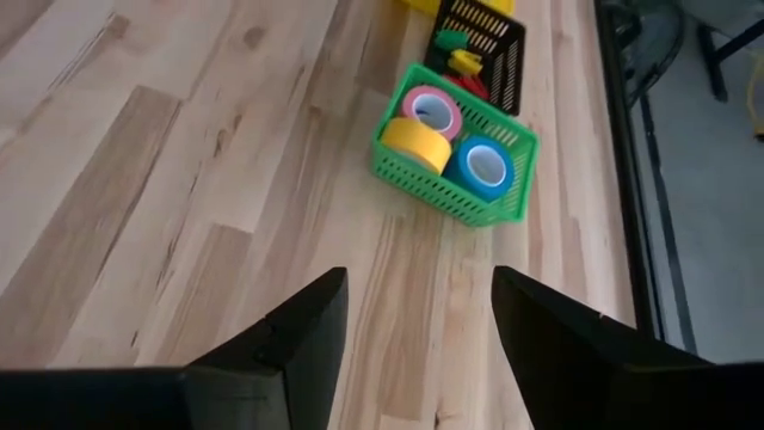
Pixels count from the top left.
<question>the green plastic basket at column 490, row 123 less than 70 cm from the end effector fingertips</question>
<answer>Yes</answer>
